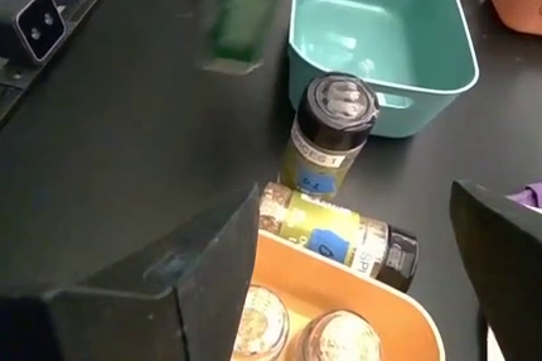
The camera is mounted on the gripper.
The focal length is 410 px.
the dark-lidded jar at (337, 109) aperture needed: 0.042 m
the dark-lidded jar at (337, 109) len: 0.084 m
